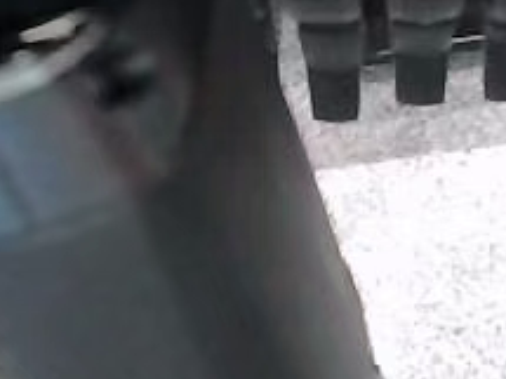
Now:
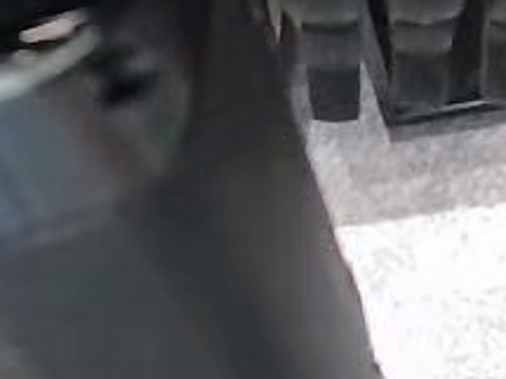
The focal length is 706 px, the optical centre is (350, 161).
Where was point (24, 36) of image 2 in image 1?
on the gripper
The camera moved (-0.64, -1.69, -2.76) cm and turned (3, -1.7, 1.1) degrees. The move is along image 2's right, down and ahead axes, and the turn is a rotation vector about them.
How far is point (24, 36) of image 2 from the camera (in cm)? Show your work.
Match in image 1: it moves with the camera, so can't triangulate
Depth: about 5.7 cm
